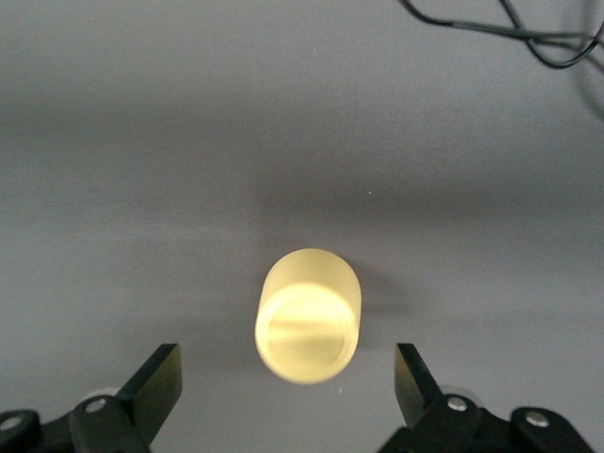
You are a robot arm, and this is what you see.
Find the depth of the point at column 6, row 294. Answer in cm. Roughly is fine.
30 centimeters

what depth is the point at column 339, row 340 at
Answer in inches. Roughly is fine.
8 inches

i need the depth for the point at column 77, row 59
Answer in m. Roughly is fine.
0.28 meters

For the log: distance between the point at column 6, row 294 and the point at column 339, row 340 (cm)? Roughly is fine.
28 centimeters

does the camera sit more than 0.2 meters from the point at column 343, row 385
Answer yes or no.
yes

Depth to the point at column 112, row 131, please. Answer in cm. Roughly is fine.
29 centimeters

